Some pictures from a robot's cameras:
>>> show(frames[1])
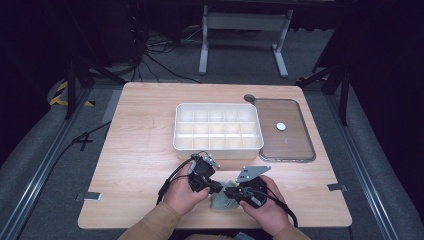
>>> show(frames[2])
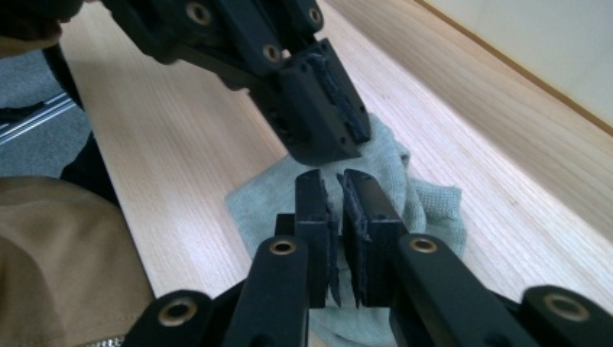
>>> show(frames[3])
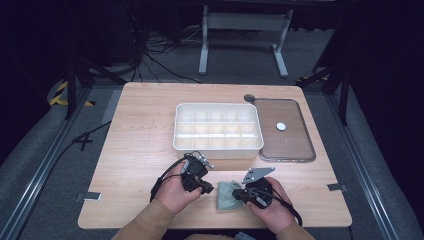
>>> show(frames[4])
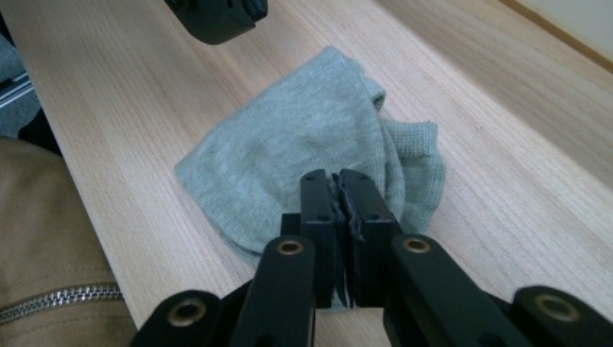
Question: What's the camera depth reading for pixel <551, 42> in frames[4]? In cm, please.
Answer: 14.1

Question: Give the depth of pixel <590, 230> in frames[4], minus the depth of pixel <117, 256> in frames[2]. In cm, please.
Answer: -5.8

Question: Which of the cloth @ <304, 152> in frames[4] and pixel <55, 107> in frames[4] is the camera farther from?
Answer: pixel <55, 107> in frames[4]

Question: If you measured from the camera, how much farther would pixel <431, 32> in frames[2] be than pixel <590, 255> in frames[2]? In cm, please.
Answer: 6.1

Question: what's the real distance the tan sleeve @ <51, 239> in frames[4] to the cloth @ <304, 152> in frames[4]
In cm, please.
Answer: 14.1

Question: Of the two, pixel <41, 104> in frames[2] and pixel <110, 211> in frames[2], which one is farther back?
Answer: pixel <41, 104> in frames[2]

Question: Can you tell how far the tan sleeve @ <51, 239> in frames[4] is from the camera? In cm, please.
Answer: 15.3

